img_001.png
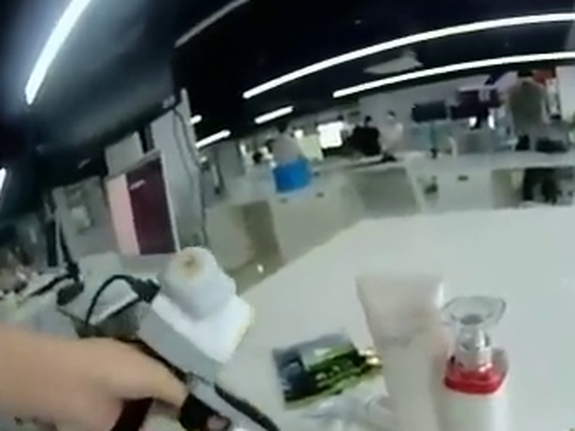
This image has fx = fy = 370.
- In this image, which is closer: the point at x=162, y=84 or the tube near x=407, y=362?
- the tube near x=407, y=362
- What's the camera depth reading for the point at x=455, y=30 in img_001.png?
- 12.1 ft
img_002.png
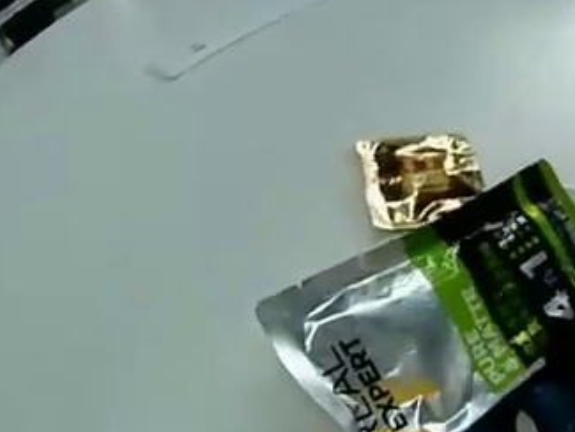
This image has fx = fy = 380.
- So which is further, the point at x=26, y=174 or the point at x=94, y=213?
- the point at x=26, y=174
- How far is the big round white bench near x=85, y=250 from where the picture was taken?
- 0.6 ft
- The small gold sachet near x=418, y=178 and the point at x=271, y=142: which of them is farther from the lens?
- the point at x=271, y=142
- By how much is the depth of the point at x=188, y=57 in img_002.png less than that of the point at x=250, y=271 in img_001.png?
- 11.3 ft
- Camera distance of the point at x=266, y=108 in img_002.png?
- 0.8 ft
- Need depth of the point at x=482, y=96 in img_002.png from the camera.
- 0.7 ft
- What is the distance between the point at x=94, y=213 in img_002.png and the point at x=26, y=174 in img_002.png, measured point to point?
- 0.4 ft
